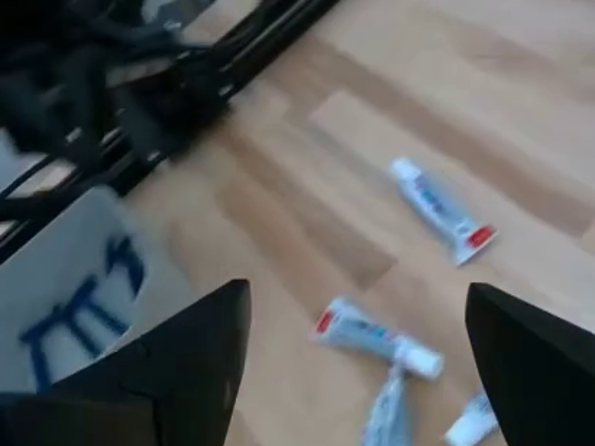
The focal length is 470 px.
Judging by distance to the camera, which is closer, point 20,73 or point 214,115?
point 20,73

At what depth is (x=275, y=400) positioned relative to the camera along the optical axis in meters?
0.36

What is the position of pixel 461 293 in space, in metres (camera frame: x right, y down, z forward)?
(0.119, 0.051, 0.337)

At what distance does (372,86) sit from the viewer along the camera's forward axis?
0.47 metres

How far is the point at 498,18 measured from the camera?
1.451 ft

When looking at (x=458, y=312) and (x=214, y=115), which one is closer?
(x=458, y=312)

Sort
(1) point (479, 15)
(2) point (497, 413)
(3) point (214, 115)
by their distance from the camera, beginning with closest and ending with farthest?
(2) point (497, 413) → (1) point (479, 15) → (3) point (214, 115)

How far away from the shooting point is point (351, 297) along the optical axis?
1.217ft

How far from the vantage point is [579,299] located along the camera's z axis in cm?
30.4

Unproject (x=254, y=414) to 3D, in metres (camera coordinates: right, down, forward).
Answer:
(-0.033, 0.146, 0.358)

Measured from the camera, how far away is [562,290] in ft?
1.02

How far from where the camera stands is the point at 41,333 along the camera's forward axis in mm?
473

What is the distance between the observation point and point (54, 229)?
0.43 metres

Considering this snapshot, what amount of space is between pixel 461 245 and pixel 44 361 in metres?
0.40

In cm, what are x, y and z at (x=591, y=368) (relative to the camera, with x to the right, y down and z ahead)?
(4.1, 2.1, 6.4)

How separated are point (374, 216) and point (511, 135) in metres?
0.13

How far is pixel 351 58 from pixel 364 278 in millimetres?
252

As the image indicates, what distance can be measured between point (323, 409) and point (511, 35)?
0.37 m

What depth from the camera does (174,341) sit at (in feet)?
0.24

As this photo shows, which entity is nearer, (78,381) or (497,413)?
(78,381)

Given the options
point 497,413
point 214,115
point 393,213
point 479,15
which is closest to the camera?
point 497,413

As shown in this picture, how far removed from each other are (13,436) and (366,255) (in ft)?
1.16

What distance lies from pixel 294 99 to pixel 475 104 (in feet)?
0.62
